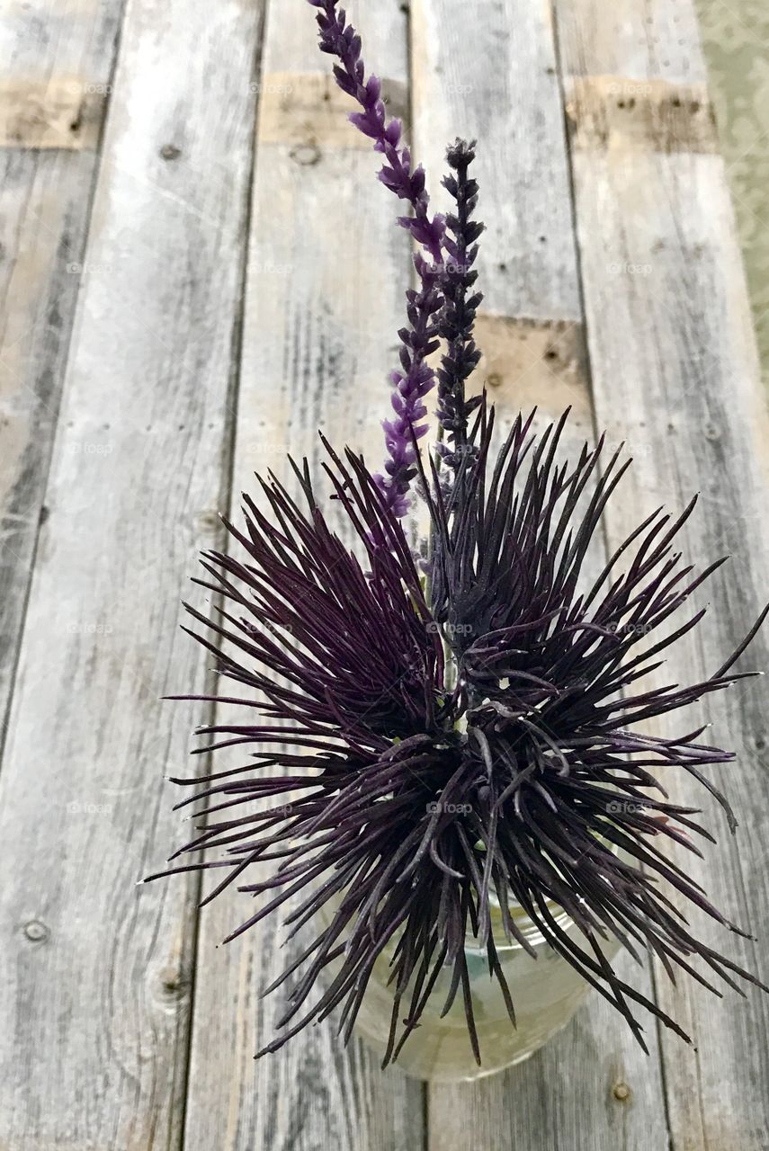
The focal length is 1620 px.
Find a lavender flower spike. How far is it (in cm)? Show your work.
Location: (459, 303)
Endpoints: (453, 468), (463, 142)
Span in the image = √((463 - 453)² + (468 - 142)²) = 326 px
Actual span ≈ 9.8 cm
Distance = focal length × actual span / span in the image = 1620 × 9.8 / 326 = 48.7 cm
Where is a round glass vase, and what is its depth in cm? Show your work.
Location: (493, 1023)
Endpoints: (373, 1048), (617, 948)
Span in the image = √((617 - 373)² + (1048 - 948)²) = 264 px
Actual span ≈ 9.7 cm
Distance = focal length × actual span / span in the image = 1620 × 9.7 / 264 = 59.5 cm
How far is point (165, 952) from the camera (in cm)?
68.7
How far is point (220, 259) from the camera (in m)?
0.836
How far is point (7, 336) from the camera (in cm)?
82.2
